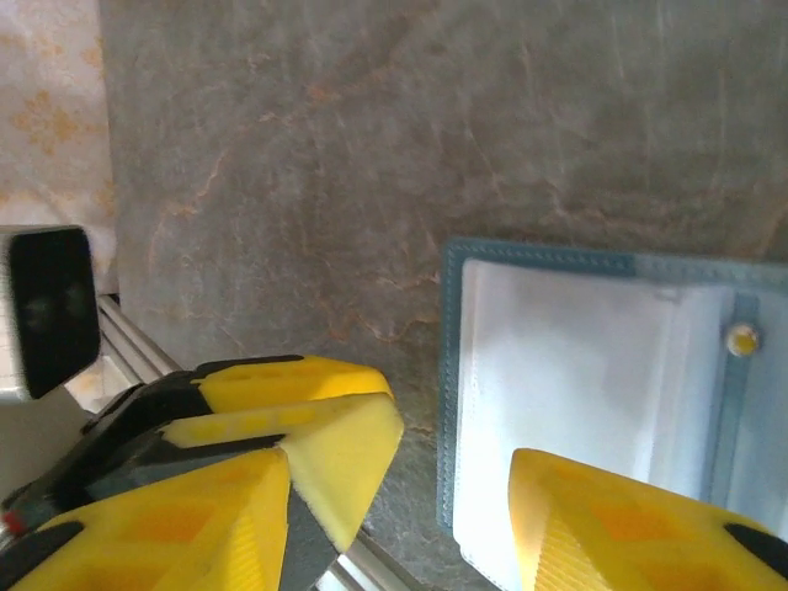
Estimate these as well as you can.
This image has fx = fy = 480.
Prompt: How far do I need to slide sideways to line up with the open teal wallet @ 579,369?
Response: Probably 4.3 cm to the right.

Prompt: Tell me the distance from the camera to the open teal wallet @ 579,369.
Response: It's roughly 11.6 cm from the lens.

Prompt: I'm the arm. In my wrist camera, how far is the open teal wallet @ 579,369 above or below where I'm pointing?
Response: A correction of 0.5 cm up.

